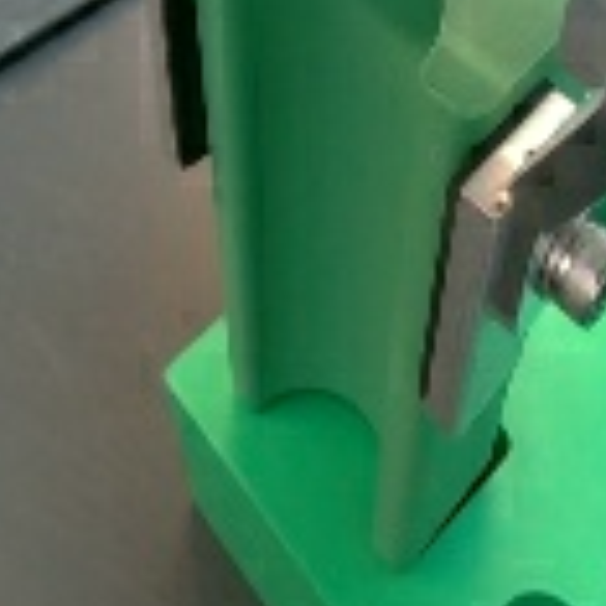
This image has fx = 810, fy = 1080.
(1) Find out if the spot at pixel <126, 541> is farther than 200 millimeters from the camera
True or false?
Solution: True.
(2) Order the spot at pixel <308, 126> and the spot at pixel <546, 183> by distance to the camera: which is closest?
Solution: spot at pixel <546, 183>
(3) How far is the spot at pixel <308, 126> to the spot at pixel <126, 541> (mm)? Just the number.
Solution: 130
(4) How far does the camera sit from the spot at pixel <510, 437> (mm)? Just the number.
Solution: 198
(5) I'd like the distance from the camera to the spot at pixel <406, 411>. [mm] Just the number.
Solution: 152
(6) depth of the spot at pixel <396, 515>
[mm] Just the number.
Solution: 171
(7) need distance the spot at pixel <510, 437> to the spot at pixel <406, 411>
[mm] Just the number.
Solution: 57
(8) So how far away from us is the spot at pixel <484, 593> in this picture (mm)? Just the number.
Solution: 178
